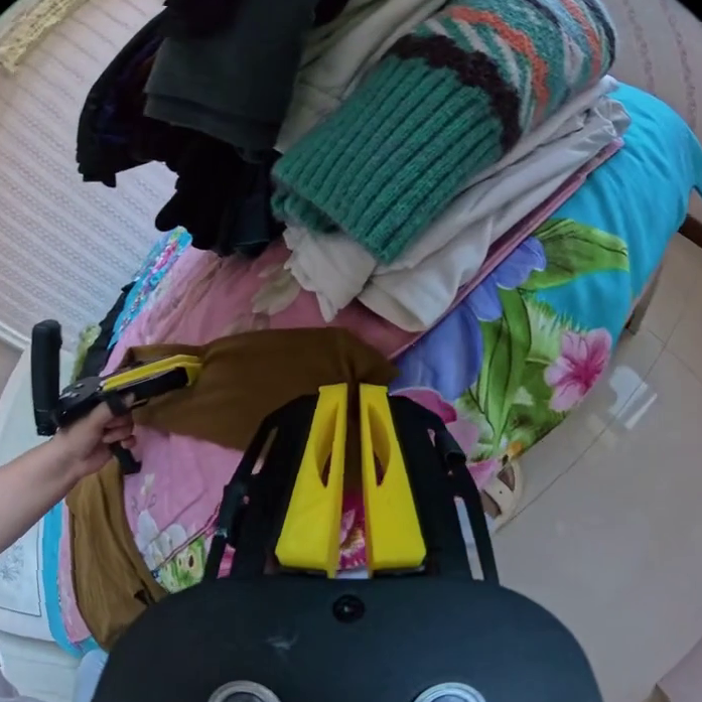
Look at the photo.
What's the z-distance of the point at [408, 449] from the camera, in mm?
83 millimeters.
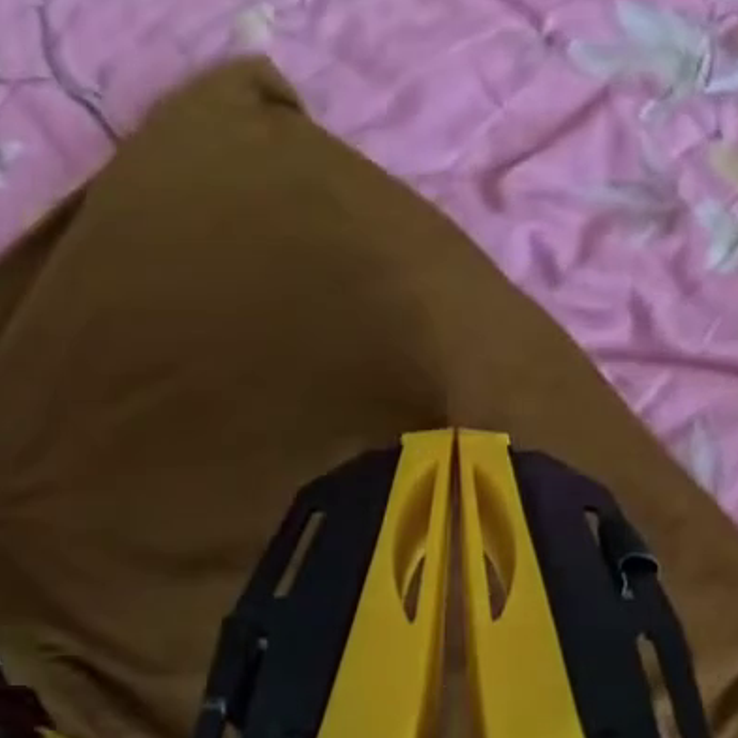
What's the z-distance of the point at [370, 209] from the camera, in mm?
222 millimeters.
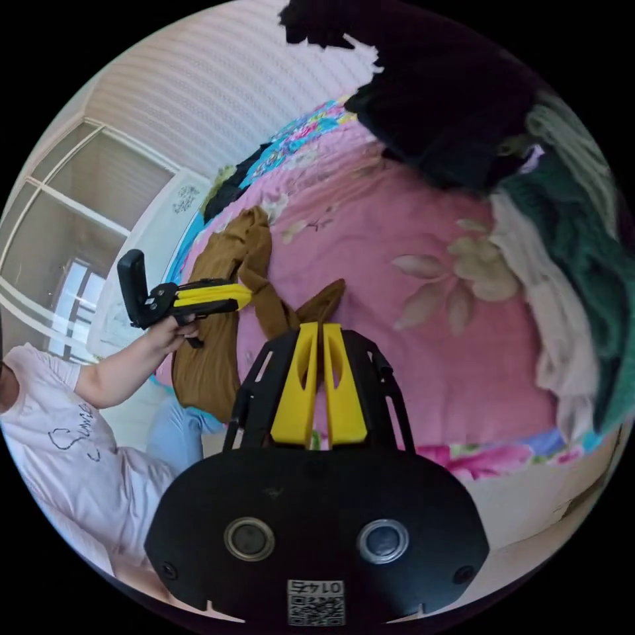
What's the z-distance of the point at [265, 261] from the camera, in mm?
303 millimeters.
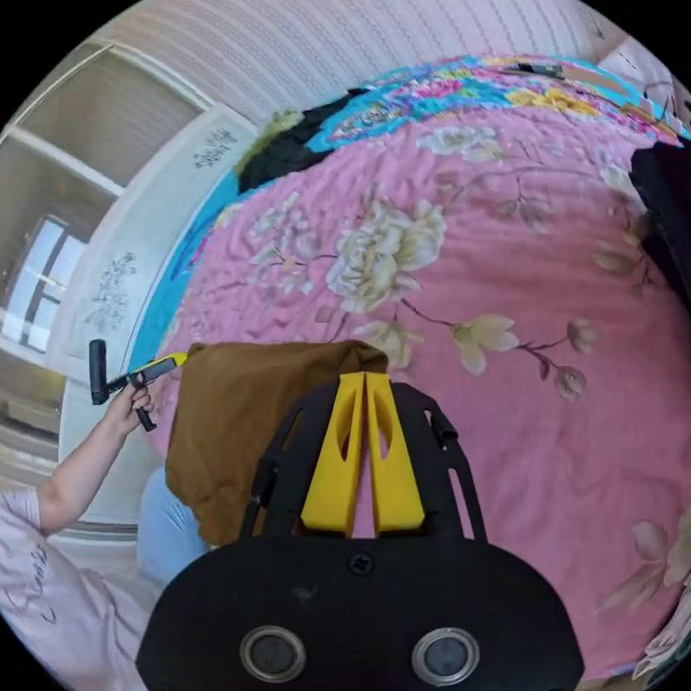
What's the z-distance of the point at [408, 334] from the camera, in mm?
214 millimeters.
